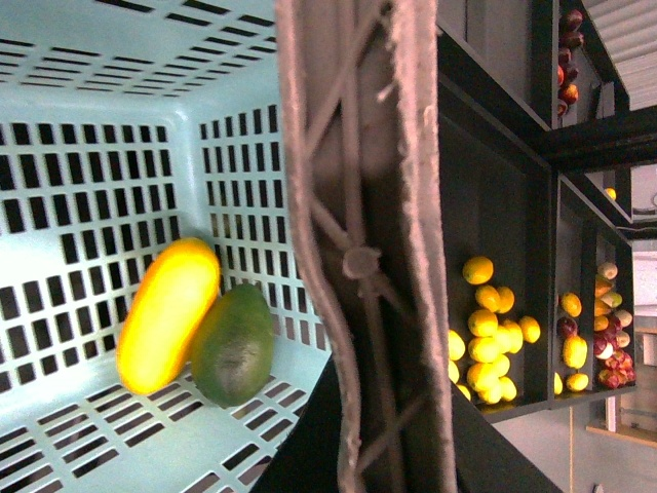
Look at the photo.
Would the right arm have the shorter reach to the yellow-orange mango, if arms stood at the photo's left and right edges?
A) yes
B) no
B)
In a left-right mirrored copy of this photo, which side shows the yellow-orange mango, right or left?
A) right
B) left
A)
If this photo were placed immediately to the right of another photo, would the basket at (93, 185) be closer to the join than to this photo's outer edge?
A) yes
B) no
A)
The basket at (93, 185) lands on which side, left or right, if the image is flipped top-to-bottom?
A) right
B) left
B)
